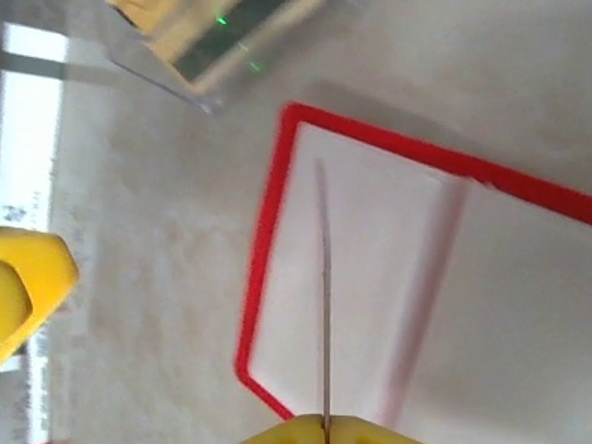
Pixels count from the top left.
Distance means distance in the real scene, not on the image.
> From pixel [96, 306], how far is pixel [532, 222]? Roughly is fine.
314 millimeters
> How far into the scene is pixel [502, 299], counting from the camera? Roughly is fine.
142 millimeters
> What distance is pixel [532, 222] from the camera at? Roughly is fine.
136 millimeters
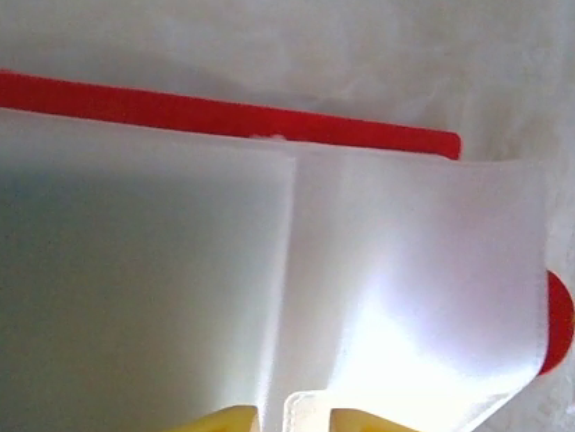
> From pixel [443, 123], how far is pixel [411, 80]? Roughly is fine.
23 millimeters
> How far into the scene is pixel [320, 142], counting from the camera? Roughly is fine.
116 millimeters
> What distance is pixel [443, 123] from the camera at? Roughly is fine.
159 millimeters
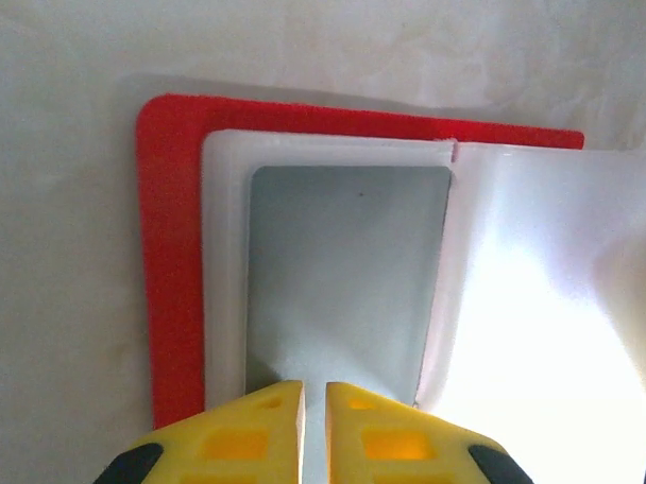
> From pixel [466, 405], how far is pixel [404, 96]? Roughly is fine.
108 millimeters
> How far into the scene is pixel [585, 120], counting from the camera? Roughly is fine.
164 millimeters
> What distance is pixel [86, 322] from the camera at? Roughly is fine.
72 millimeters
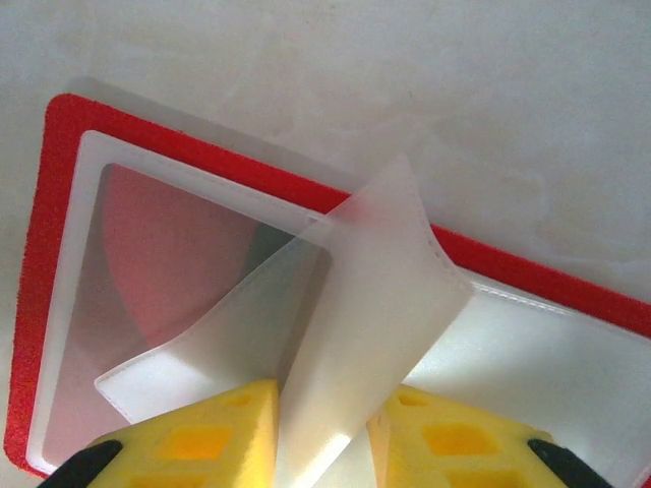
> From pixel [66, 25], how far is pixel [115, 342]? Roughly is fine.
75 millimeters
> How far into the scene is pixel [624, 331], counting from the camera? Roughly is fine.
82 millimeters
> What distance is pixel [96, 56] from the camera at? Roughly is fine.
89 millimeters
